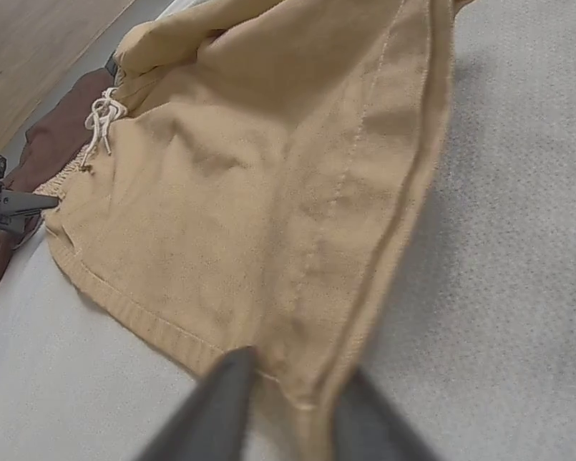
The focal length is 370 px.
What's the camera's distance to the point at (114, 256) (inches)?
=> 8.0in, roughly.
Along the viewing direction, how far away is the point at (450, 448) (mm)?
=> That's 74mm.
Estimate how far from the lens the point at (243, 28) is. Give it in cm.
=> That's 16.5cm.
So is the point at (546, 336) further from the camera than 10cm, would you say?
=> No
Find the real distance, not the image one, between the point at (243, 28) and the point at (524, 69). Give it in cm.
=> The distance is about 12.9cm.
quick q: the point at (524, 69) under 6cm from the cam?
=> No
